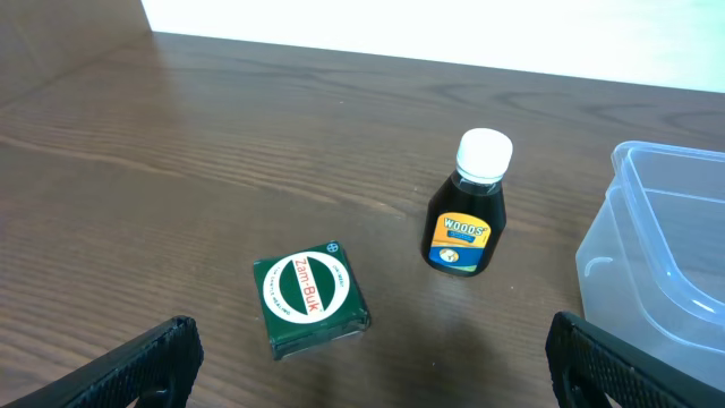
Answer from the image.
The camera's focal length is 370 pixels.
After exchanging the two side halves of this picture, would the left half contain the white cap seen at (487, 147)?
Yes
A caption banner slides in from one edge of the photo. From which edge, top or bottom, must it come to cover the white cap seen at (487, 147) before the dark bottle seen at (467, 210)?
Top
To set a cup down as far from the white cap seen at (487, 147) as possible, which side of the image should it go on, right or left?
Left
